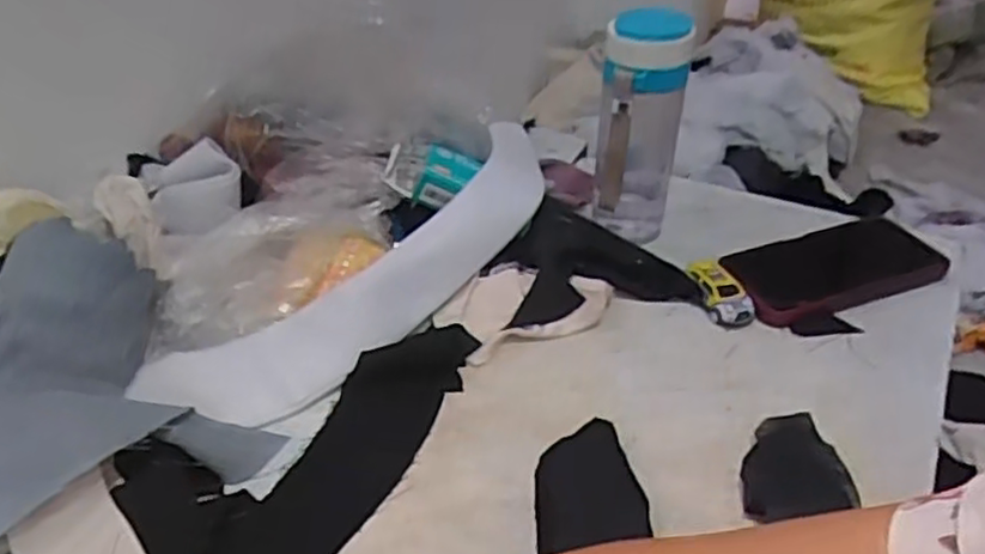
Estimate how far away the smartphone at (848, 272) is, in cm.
64.8
